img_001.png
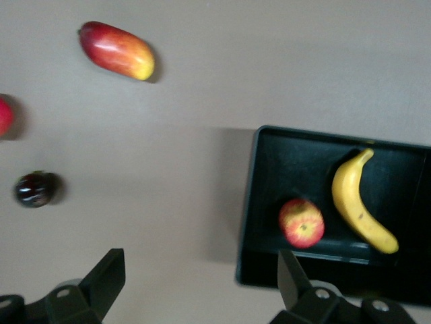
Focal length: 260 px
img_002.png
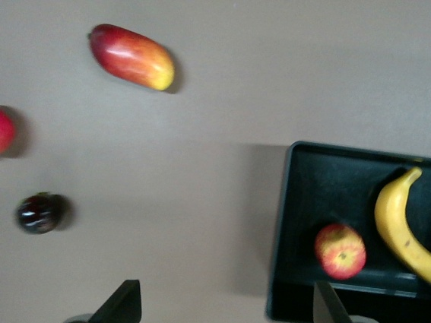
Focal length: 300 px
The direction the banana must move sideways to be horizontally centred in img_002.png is left.
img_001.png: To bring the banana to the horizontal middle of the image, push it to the left.
